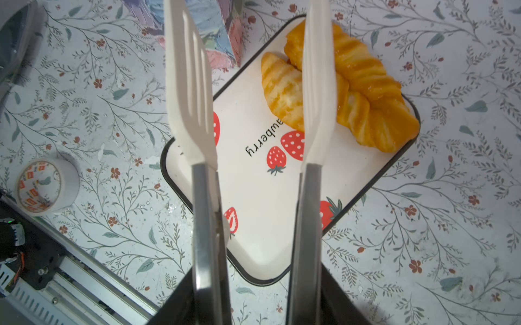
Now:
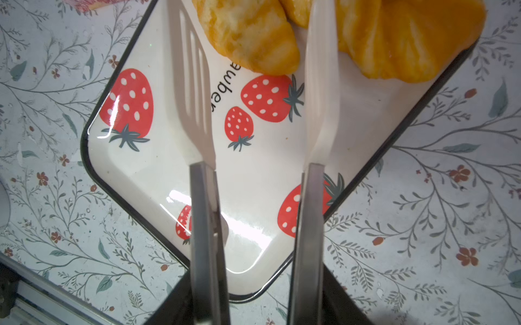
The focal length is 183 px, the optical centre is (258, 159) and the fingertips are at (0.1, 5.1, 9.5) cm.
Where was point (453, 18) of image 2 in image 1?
[403, 124]
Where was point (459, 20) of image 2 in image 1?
[406, 126]
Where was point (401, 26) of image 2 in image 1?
[378, 123]
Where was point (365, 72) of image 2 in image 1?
[358, 141]
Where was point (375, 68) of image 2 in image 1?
[364, 140]
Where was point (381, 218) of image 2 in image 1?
[363, 234]
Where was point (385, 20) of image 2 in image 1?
[371, 118]
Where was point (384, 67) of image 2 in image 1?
[369, 140]
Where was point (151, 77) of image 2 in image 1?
[222, 117]
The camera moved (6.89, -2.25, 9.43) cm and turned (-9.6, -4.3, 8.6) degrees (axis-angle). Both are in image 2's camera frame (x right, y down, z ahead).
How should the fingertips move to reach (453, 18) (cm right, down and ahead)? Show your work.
In image 1: (403, 124)
Lens distortion: small
Corrected for the turn = (403, 124) rotated by (9.6, 4.3, -8.6) degrees = (426, 61)
Shift in y = 61 - 18 = 43 px
Pixels from centre = 61 - 159 = -98 px
Depth = (focal length * move down - pixels from centre * move ahead) / shift = (183 * (-2.25) - (-98) * 9.43) / 43 = (-411.75 - (-924.14)) / 43 = 512.39 / 43 = 11.9 cm
Right of the camera ≈ 12.8 cm
Down from the camera ≈ -8.6 cm
Offset = (right, down, depth) - fingertips = (12.8, -8.6, 11.9) - (0.1, 5.1, 9.5) = (12.7, -13.7, 2.4) cm
Between the fingers? no
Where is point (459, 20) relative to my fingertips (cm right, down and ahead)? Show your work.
In image 1: (406, 126)
Lens distortion: small, but non-square pixels can throw off triangulation
Depth by eye ≈ 12.7 cm
Right of the camera ≈ 14.1 cm
Down from the camera ≈ -9.0 cm
Offset = (right, down, depth) - fingertips = (14.1, -9.0, 12.7) - (0.1, 5.1, 9.5) = (14.0, -14.1, 3.2) cm
Between the fingers? no
